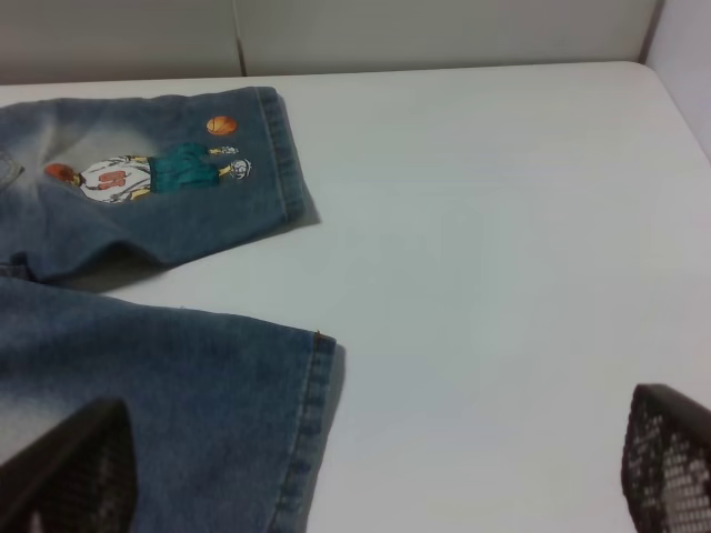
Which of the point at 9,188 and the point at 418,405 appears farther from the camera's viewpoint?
the point at 9,188

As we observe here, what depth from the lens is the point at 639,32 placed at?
0.671 m

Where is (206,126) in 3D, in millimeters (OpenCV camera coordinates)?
(-137, -128, 613)

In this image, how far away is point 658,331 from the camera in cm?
46.2

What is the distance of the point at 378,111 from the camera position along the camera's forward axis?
63.4 cm

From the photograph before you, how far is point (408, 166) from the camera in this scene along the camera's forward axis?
1.907ft

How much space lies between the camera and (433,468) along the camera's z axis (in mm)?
398

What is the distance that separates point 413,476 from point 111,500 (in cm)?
31.4

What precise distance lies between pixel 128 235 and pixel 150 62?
10.31 inches

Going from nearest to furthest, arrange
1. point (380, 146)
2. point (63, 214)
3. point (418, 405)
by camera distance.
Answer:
point (418, 405), point (63, 214), point (380, 146)

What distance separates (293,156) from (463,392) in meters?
0.265

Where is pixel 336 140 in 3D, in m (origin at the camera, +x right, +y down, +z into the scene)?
(-0.020, -0.114, 0.607)

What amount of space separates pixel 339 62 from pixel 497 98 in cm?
16.3

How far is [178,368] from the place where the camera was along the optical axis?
0.441 meters

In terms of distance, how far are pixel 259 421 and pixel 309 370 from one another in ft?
0.148

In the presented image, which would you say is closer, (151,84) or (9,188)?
(9,188)

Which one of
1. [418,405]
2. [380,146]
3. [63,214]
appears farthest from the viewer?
[380,146]

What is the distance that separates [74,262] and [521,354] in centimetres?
31.5

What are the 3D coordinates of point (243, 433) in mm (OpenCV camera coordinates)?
(-69, 100, 411)

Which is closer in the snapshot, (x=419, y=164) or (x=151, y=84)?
(x=419, y=164)

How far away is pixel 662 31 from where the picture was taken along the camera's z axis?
25.87 inches

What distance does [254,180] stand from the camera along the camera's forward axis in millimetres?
563

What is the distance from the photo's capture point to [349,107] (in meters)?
0.640
